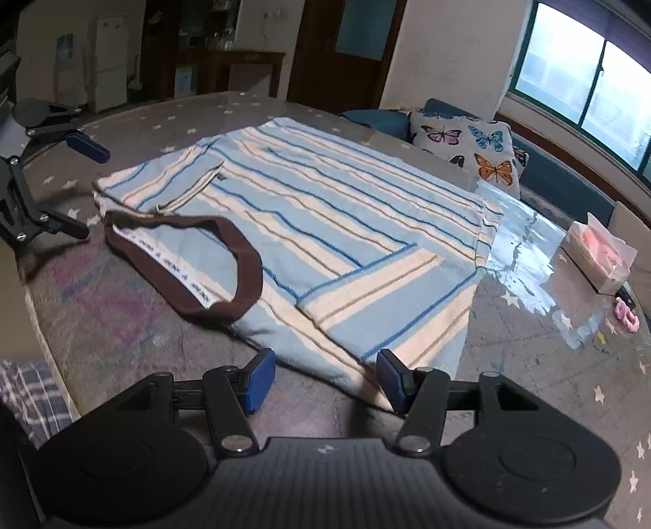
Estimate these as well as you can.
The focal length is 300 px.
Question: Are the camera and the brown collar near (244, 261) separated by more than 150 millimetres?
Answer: Yes.

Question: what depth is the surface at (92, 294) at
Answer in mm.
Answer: 174 millimetres.

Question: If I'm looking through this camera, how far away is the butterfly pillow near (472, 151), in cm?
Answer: 130.9 centimetres.

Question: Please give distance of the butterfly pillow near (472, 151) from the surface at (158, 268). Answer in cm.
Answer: 156.3 centimetres.

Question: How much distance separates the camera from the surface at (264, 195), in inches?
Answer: 12.1 inches.

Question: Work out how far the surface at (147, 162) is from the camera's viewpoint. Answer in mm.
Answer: 304 millimetres.

